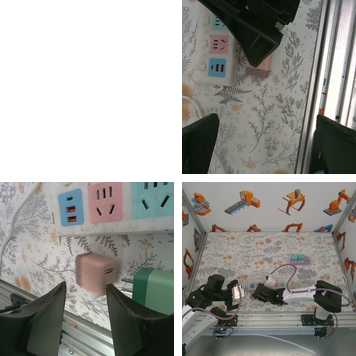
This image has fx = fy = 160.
**What advance is still needed to bring the fingertips level with the aluminium rail near (340,60)? Measure in cm. Just the number.**
14.9

**The aluminium rail near (340,60) sideways from the fingers: how far? Measure in cm.**
right: 12.9

